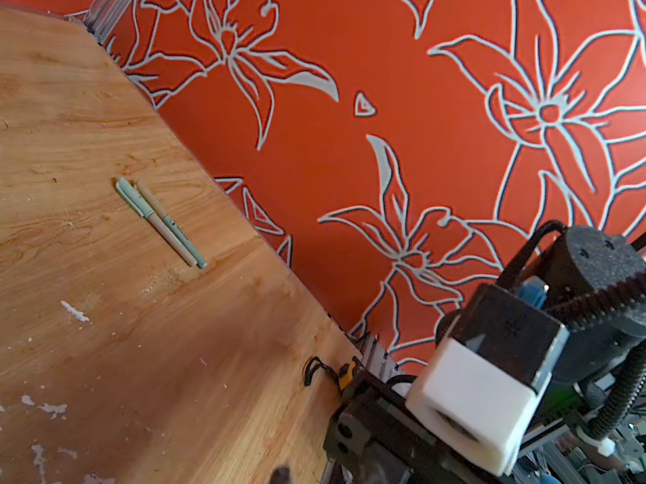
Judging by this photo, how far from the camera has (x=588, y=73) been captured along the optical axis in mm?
666

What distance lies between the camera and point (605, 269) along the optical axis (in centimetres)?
22.1

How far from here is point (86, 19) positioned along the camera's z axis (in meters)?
0.795

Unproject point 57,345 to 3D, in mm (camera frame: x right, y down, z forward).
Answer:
(-224, 81, 384)

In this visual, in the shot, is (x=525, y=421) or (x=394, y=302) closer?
(x=525, y=421)

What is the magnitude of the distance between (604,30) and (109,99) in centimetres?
72.6

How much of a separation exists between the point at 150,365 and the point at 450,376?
14.52 inches

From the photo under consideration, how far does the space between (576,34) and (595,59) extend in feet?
0.141

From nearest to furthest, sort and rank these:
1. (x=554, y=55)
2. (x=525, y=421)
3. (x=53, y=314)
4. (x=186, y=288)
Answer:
(x=525, y=421)
(x=53, y=314)
(x=186, y=288)
(x=554, y=55)

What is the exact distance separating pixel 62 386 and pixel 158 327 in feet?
0.401

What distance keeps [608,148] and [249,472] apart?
0.648m

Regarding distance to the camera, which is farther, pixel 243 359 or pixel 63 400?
pixel 243 359

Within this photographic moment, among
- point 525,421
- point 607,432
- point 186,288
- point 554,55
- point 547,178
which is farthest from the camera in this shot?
point 547,178

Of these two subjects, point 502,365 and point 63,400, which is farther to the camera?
point 63,400

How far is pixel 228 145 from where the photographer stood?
833 mm

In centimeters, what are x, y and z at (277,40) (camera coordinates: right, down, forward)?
(-7.7, -32.0, 76.4)

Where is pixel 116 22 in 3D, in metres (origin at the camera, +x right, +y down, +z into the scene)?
(-0.379, -0.377, 0.822)

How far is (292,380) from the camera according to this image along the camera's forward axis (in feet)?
1.953

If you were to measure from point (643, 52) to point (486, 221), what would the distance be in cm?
30.5

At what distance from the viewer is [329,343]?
28.38 inches

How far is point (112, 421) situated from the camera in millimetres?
380

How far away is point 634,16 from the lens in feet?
2.080

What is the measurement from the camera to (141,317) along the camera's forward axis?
18.50 inches
